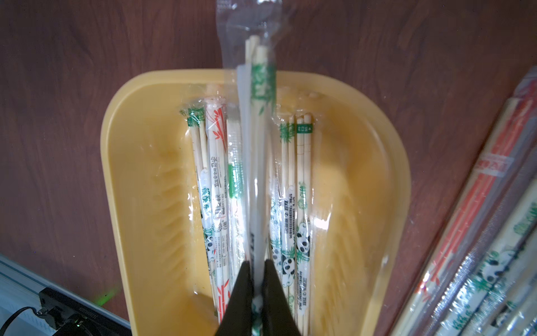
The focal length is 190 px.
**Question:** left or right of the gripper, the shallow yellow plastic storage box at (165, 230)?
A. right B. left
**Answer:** B.

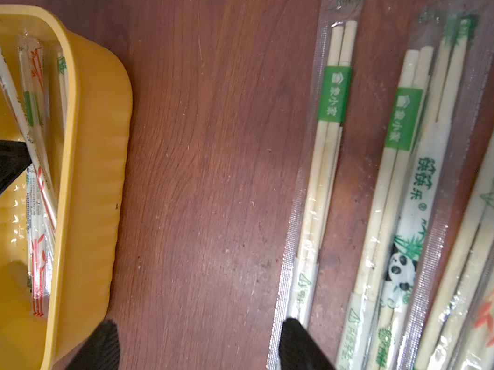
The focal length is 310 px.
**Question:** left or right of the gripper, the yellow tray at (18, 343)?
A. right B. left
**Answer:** B.

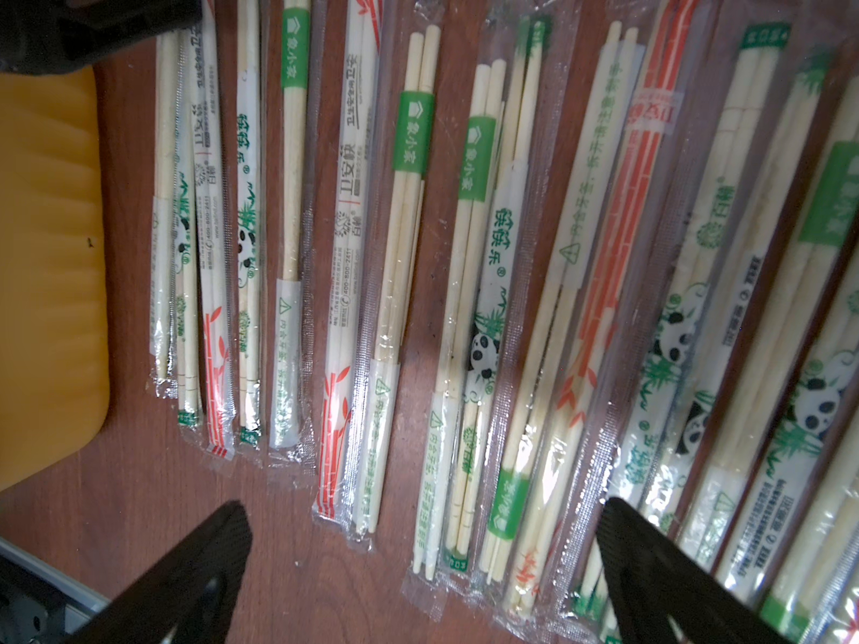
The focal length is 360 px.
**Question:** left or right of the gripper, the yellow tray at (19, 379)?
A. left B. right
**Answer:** A.

